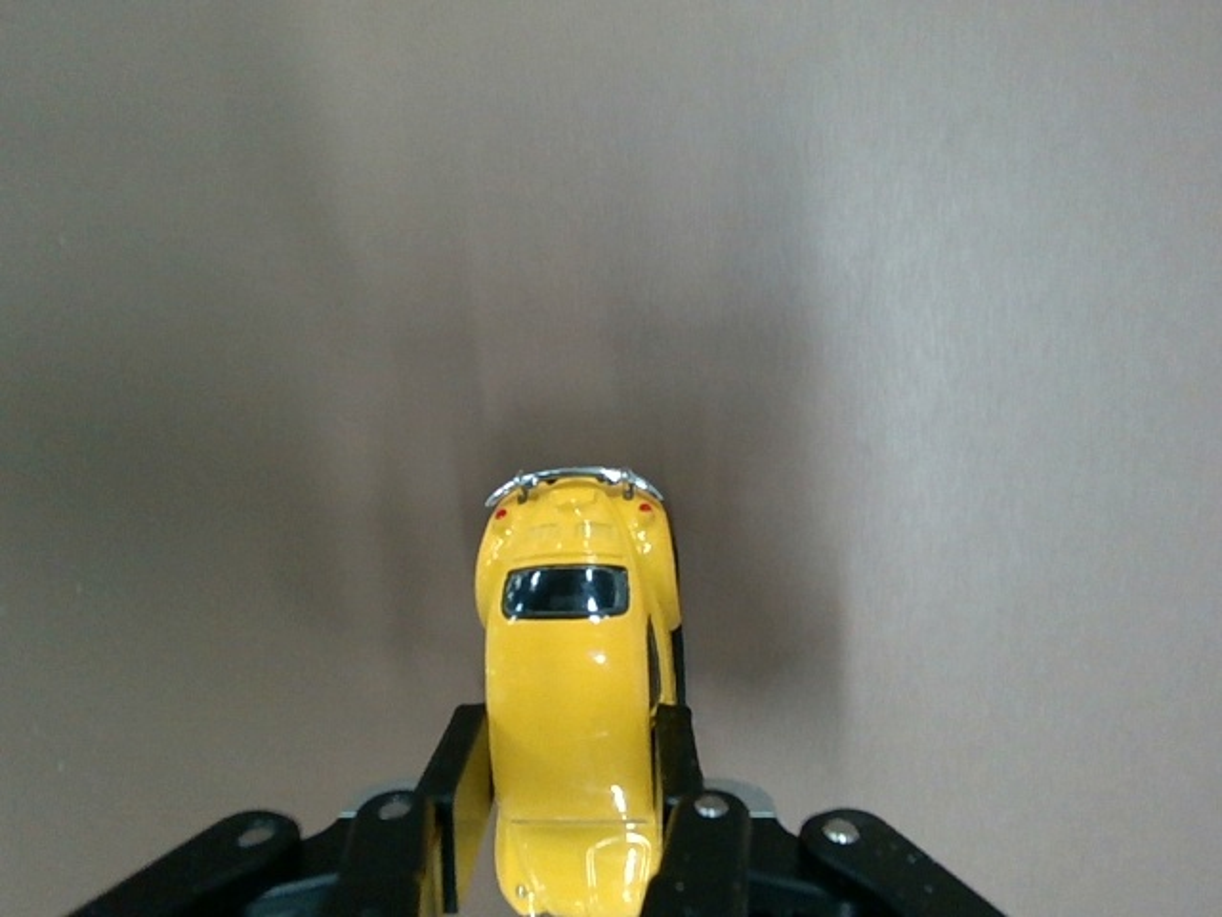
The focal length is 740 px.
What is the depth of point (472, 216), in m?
0.172
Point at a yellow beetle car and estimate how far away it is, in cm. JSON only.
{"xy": [575, 568], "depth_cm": 14.8}
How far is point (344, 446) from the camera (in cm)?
18.6
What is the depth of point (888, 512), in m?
0.167
